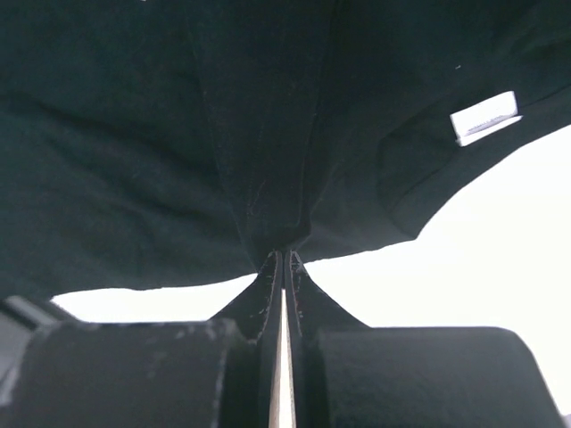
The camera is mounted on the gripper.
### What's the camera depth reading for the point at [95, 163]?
20.8 centimetres.

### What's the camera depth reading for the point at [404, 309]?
27.0 centimetres.

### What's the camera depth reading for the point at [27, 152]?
20.5 centimetres.

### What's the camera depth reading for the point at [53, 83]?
19.0 centimetres.

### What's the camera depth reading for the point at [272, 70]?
17.8 centimetres.

